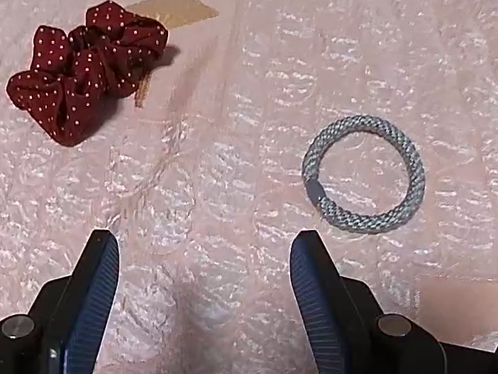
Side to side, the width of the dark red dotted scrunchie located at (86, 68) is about 8.4 cm.
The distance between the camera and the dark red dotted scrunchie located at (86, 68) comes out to 22.5 cm.
